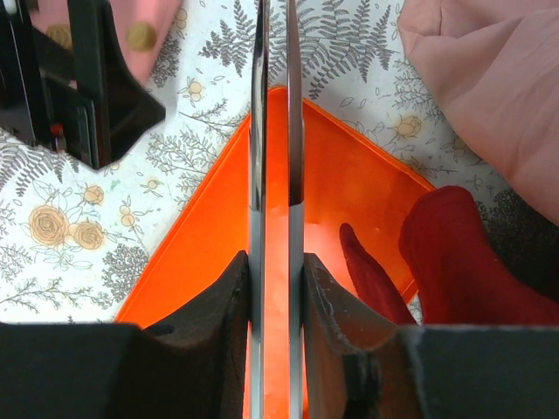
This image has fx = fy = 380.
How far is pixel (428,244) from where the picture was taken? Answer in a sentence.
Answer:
Relative to the camera, pixel (428,244) sits at a depth of 229 mm.
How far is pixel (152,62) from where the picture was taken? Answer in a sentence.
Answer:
Relative to the camera, pixel (152,62) sits at a depth of 320 mm.
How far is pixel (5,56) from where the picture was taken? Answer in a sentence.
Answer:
Relative to the camera, pixel (5,56) sits at a depth of 195 mm.
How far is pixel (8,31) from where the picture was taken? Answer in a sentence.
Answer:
Relative to the camera, pixel (8,31) sits at a depth of 186 mm.
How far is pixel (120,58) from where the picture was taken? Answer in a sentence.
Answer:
Relative to the camera, pixel (120,58) sits at a depth of 215 mm.
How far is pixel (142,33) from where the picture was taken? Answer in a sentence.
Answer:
Relative to the camera, pixel (142,33) sits at a depth of 311 mm.
